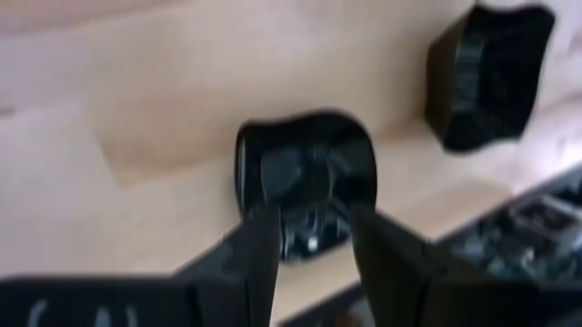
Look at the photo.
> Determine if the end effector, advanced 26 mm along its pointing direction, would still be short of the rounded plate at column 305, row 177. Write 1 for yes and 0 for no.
1
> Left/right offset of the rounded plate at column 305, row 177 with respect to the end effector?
4 mm to the left
